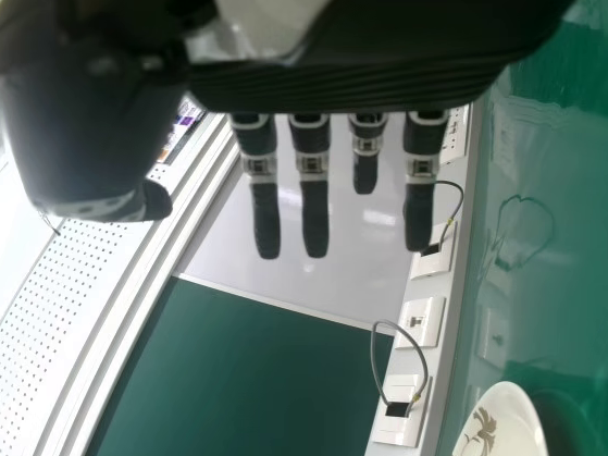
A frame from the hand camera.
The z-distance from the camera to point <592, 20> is 21.8 cm.
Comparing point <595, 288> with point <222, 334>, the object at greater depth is point <222, 334>.
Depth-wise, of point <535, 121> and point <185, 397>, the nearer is point <535, 121>.
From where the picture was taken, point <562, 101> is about 27.8 cm away.
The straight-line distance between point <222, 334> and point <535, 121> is 57.0 cm.
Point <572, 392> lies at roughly 16.8 cm from the camera.
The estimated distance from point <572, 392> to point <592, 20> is 24.2 cm.
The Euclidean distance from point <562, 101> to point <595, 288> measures 18.0 cm.
